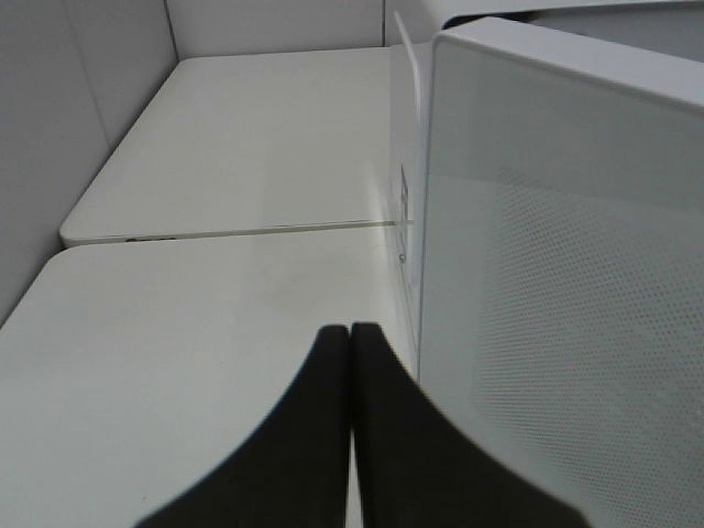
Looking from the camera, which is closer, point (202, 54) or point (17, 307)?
point (17, 307)

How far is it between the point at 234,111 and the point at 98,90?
0.687ft

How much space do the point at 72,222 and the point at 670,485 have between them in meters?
0.624

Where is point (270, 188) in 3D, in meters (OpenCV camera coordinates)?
(-0.099, -0.063, 0.669)

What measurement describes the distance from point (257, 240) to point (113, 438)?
0.828 ft

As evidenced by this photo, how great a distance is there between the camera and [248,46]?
1.153 metres

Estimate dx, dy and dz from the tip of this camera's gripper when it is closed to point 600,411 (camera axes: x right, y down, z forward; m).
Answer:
(0.097, 0.035, 0.092)

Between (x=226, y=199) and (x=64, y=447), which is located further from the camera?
(x=226, y=199)

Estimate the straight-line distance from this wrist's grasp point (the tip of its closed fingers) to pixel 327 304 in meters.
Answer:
0.363

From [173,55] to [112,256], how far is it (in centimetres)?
69.9

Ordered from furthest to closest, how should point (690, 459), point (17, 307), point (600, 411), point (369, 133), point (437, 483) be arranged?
point (369, 133) → point (17, 307) → point (600, 411) → point (690, 459) → point (437, 483)

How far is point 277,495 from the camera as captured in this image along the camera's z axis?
0.062 metres

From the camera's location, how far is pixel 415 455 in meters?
0.071

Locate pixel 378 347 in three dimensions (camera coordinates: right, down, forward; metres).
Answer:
(0.006, 0.021, 0.105)

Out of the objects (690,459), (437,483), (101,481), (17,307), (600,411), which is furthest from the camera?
(17,307)

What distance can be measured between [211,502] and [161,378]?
389 millimetres

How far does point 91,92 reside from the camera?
737mm

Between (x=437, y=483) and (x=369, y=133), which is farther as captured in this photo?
(x=369, y=133)

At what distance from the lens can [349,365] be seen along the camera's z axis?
99 mm

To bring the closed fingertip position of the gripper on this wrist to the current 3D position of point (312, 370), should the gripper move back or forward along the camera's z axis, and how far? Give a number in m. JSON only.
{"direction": "back", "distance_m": 0.025}

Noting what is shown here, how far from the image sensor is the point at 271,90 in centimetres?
97.2

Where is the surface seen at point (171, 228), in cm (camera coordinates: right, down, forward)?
(-20.0, -1.3, 60.7)

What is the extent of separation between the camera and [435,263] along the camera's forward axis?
266 mm

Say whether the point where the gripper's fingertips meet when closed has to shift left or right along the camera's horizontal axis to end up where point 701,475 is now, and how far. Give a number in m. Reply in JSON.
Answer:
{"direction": "right", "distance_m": 0.119}

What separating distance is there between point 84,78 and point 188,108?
0.710ft

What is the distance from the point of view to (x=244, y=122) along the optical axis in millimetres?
850

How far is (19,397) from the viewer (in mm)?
415
